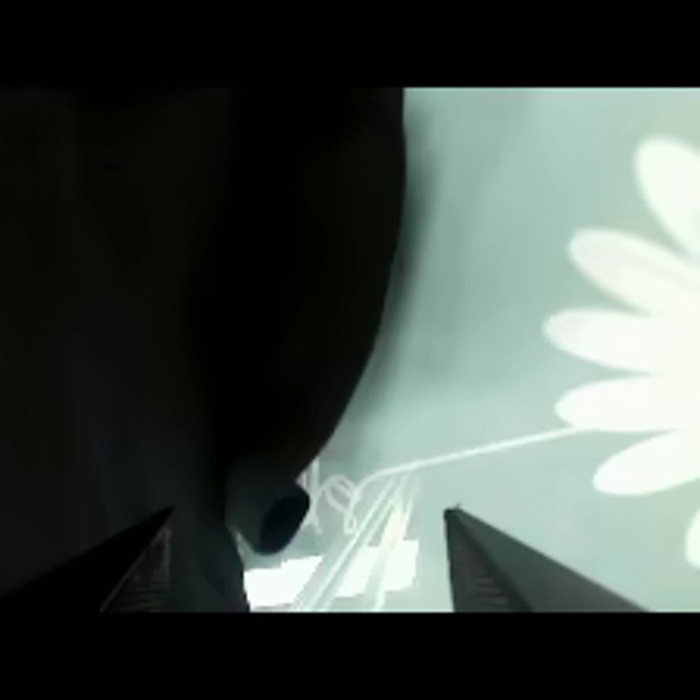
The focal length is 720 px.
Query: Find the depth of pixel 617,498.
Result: 197 mm
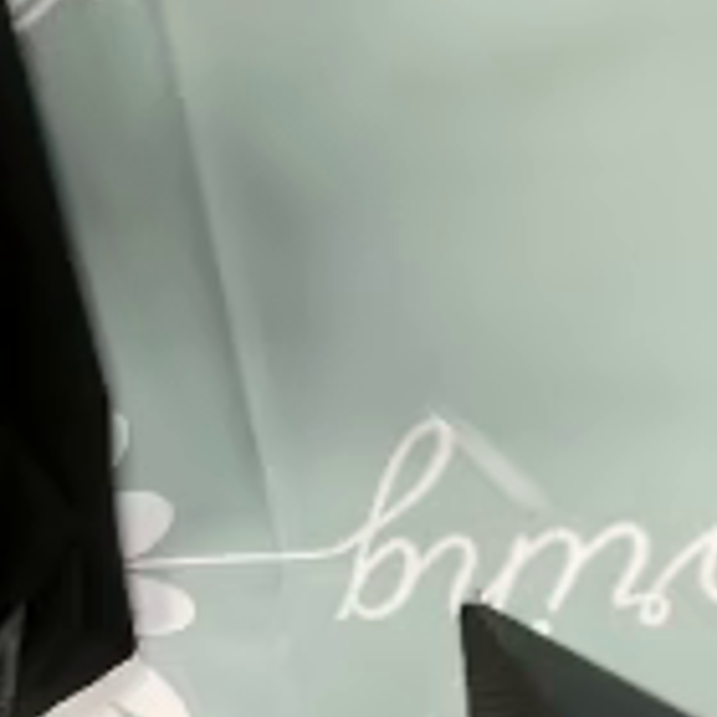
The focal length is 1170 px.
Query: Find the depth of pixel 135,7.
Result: 228 mm
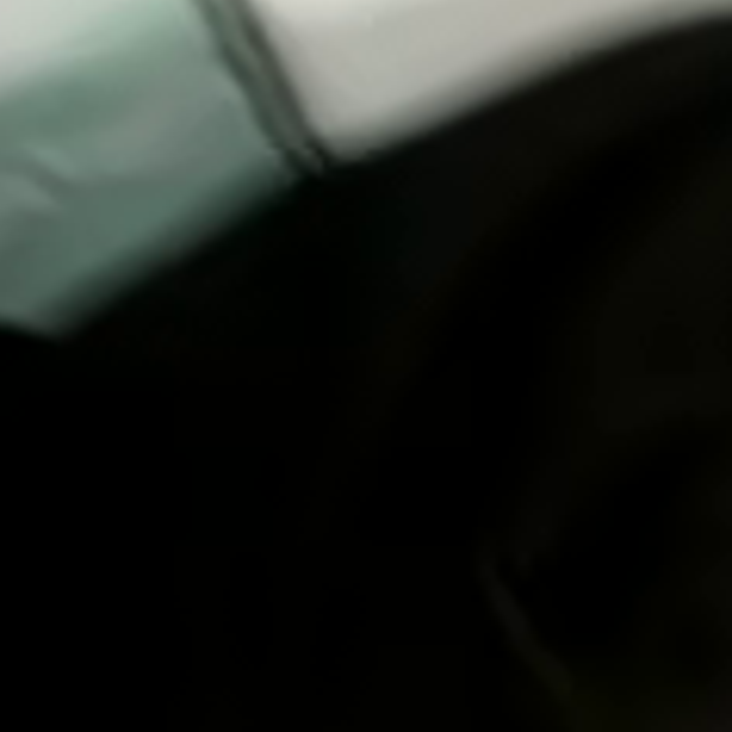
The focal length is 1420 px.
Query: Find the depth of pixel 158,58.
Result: 260 mm
